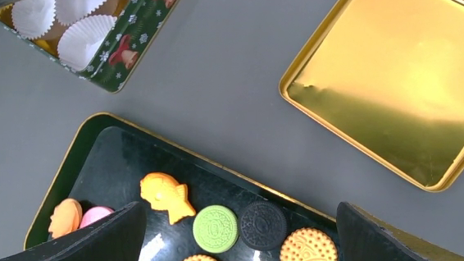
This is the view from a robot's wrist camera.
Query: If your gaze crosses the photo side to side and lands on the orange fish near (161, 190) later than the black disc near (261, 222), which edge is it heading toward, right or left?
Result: left
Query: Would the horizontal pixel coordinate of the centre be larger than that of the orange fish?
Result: yes
